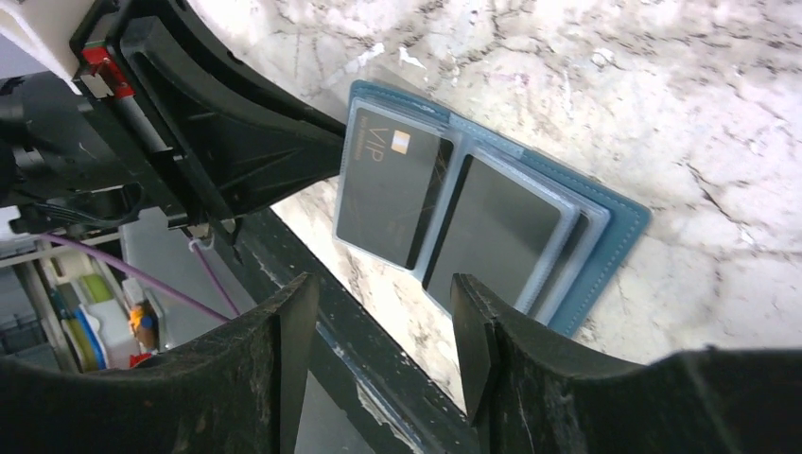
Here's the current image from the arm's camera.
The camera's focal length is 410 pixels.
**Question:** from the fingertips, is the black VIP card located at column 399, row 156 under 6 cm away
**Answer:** no

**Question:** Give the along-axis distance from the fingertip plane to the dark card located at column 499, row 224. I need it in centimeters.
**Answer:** About 4.0 cm, forward only.

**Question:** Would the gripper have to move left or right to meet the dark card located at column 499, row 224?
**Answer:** Pretty sure it's right.

